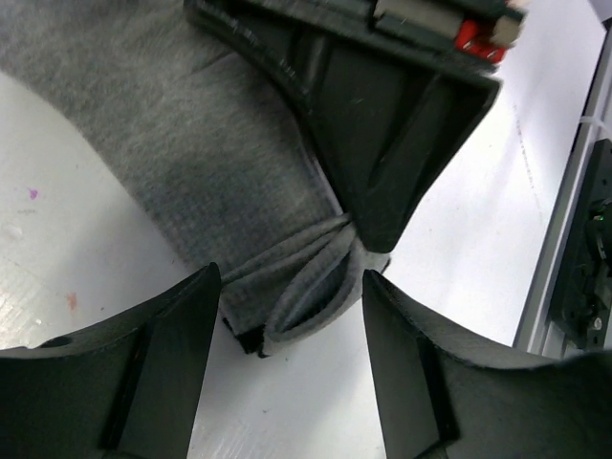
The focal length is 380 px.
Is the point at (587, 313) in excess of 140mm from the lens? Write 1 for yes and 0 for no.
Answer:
1
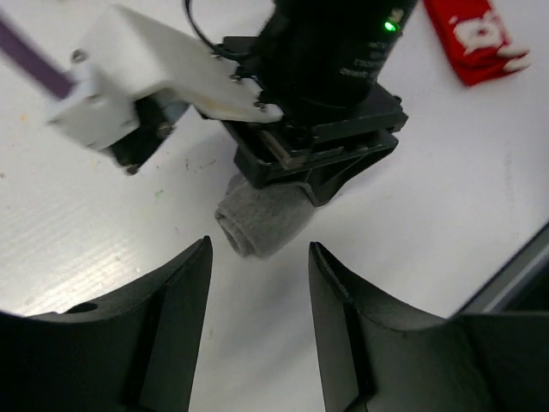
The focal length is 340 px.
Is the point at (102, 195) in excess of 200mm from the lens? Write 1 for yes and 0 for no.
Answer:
1
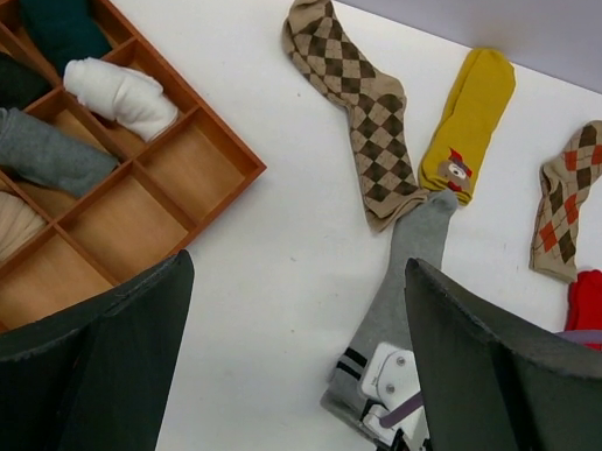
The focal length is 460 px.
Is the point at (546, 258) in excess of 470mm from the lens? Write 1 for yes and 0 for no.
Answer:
1
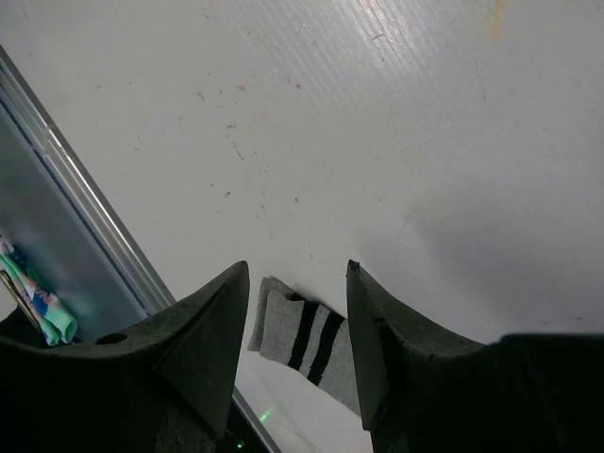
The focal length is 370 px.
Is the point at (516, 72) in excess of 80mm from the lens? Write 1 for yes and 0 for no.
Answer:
1
